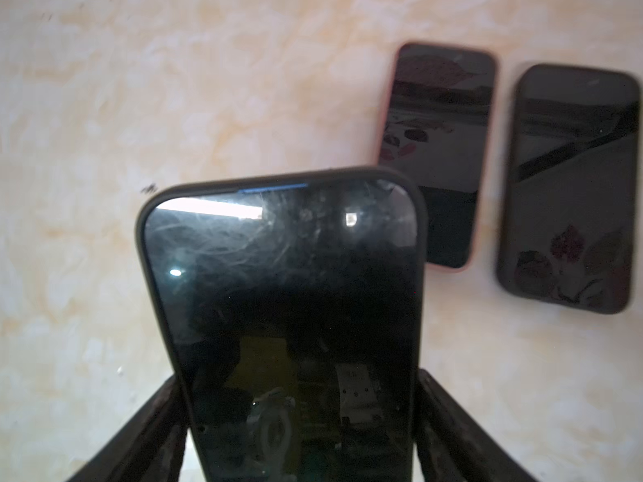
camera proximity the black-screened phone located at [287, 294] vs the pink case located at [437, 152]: The black-screened phone.
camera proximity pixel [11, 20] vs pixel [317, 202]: Pixel [317, 202].
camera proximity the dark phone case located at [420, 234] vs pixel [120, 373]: The dark phone case located at [420, 234].
